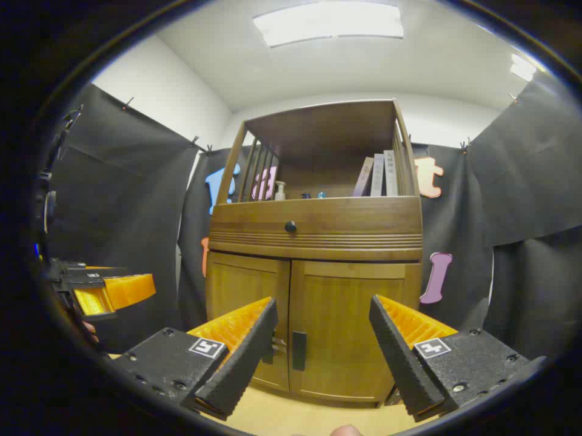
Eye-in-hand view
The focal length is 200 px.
Measured from the camera, pixel (162,279) is 32.1 inches away.
The z-distance from the camera to the cabinet located at (316,224) is 16.2 inches.
Pixel (207,333) lies at roughly 3.4 inches from the camera.
